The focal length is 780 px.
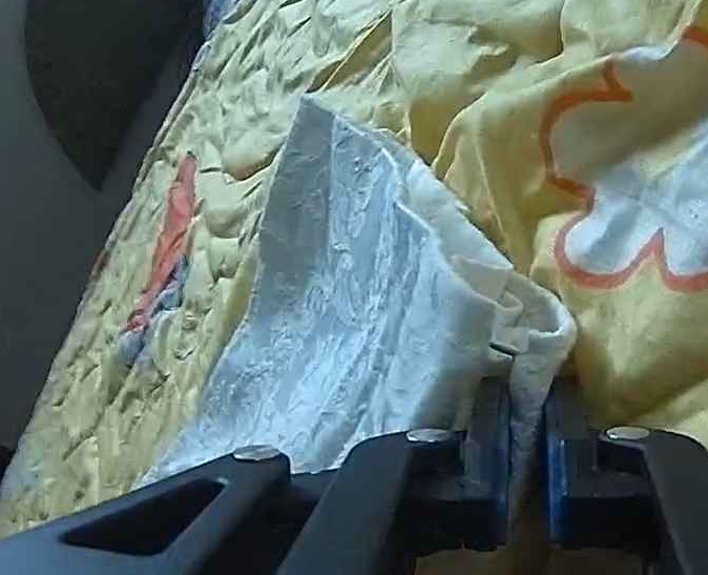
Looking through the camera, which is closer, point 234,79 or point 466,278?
point 466,278

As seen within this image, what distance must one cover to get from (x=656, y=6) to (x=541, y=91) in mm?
35

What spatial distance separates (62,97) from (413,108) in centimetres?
133.6

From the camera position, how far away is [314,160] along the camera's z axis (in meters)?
0.221

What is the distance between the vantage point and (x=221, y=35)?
70.8cm

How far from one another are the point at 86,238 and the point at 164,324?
47.84 inches

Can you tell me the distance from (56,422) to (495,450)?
683mm

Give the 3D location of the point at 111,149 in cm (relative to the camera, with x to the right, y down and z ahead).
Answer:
(-48.5, -25.7, 148.4)

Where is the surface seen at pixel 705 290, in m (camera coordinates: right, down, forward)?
(0.064, 0.001, 0.134)

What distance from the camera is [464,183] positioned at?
0.201m

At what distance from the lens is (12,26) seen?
1.353m

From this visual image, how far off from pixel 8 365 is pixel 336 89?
1.546 m

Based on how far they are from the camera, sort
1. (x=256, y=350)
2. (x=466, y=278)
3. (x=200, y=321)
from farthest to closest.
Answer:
(x=200, y=321)
(x=256, y=350)
(x=466, y=278)

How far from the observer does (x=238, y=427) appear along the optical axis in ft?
0.797

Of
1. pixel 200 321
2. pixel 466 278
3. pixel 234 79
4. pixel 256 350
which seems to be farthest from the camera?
pixel 234 79

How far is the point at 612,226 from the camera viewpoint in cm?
16.2

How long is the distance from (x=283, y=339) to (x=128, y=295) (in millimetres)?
409

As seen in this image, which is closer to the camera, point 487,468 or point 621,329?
point 487,468

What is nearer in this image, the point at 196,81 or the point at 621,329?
the point at 621,329

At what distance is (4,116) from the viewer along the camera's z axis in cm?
142.3

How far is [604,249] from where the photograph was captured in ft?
0.533

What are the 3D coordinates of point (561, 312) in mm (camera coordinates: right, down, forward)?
(39, 5, 145)

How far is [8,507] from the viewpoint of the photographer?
850mm
